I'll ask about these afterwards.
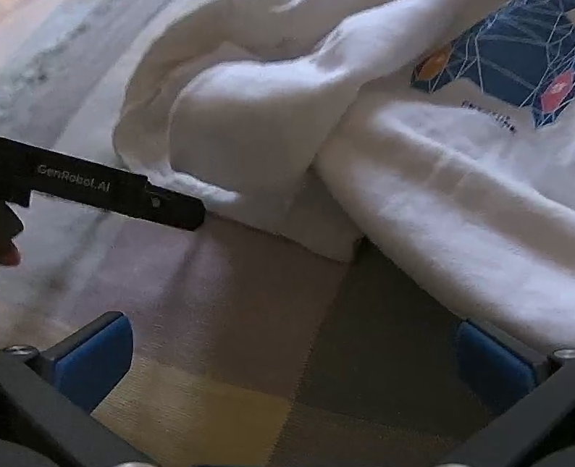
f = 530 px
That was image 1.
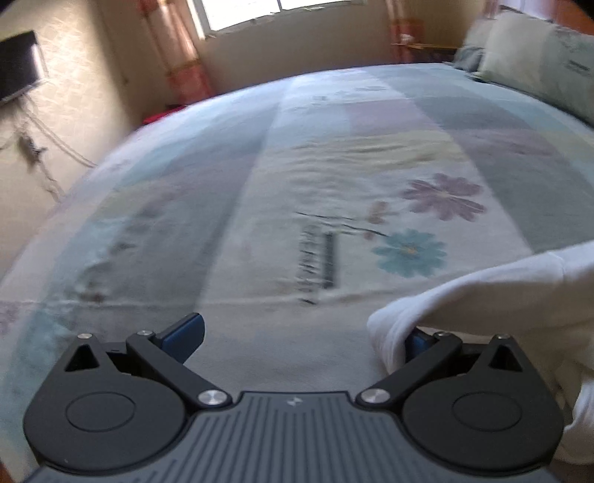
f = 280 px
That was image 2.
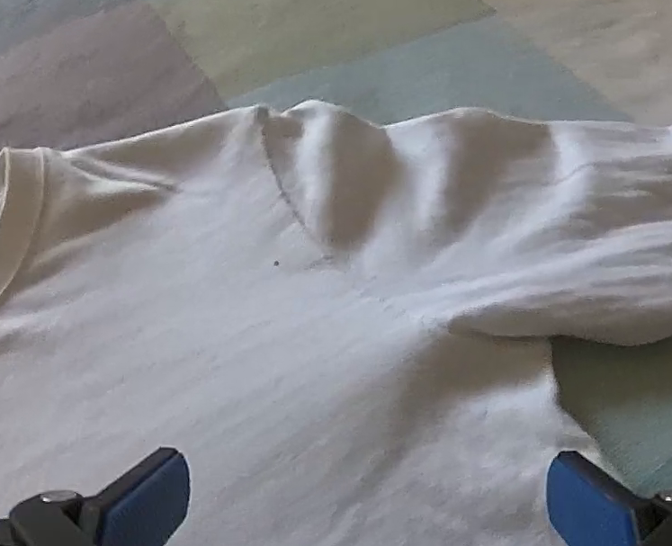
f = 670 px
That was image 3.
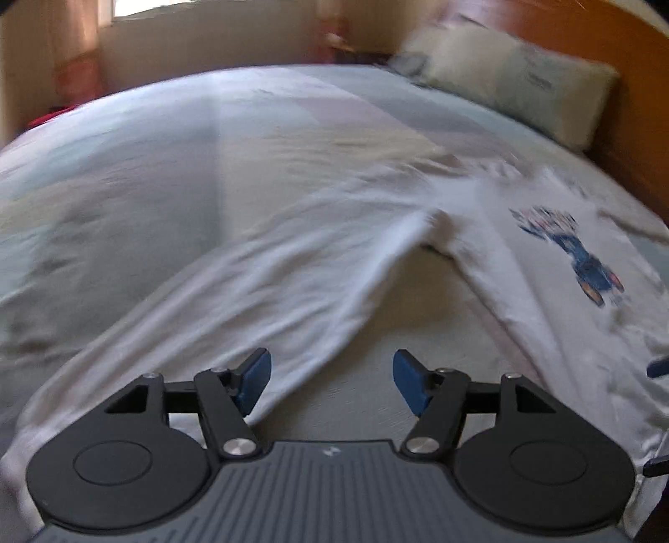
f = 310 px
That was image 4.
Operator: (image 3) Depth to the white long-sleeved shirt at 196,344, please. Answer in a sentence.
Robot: Looking through the camera, the white long-sleeved shirt at 196,344 is about 21.7 cm away.
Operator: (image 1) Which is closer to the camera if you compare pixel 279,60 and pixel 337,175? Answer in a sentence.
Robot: In the comparison between pixel 279,60 and pixel 337,175, the closer to the camera is pixel 337,175.
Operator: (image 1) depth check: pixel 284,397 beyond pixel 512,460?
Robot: yep
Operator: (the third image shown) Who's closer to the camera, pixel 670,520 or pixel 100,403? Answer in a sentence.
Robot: For pixel 670,520 versus pixel 100,403, closer to the camera is pixel 670,520.
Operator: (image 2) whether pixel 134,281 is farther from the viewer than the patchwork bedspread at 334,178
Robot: nope
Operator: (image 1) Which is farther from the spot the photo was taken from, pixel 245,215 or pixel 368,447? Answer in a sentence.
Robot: Out of pixel 245,215 and pixel 368,447, the one further from the camera is pixel 245,215.
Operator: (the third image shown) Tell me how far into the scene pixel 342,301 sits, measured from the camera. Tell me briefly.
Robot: The camera's distance to pixel 342,301 comes out to 22.6 cm.
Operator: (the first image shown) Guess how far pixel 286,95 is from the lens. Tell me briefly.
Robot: The depth of pixel 286,95 is 21.2 cm.
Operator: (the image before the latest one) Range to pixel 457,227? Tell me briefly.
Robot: Pixel 457,227 has a depth from the camera of 24.9 cm.
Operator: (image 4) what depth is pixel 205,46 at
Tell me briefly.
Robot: The camera's distance to pixel 205,46 comes out to 157.8 cm.
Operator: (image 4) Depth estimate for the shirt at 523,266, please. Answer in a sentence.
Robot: Along the camera's viewing axis, the shirt at 523,266 is 26.4 cm out.
